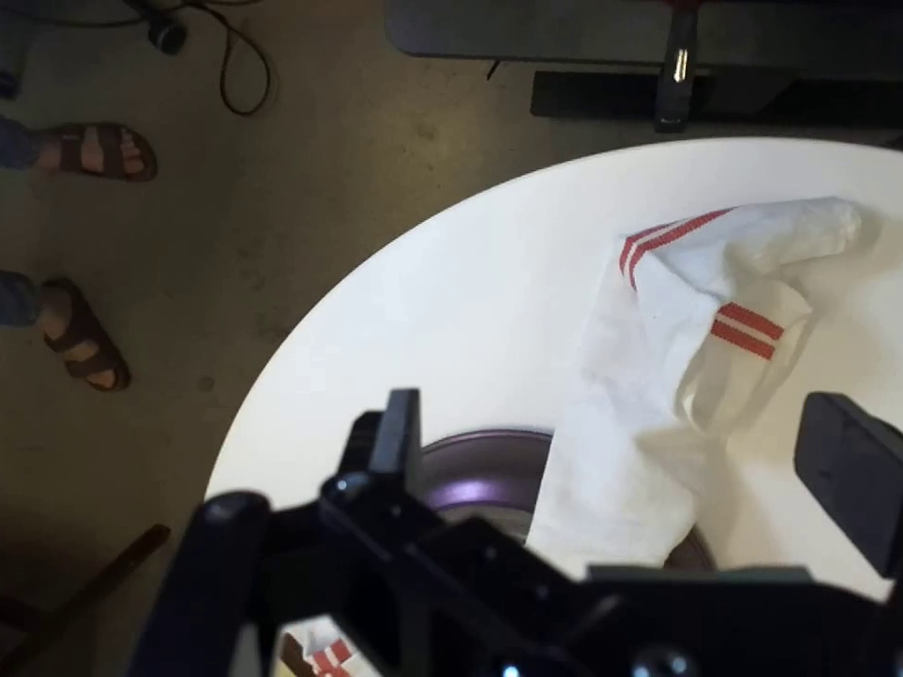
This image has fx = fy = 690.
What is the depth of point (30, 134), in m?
1.508
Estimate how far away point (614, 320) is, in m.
0.503
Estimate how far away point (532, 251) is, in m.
0.528
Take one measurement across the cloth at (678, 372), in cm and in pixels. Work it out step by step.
Real span ≈ 12.7 cm
Opposite edges: (586, 325), (749, 409)
Span in the image = √((749 - 586)² + (409 - 325)²) = 183 px
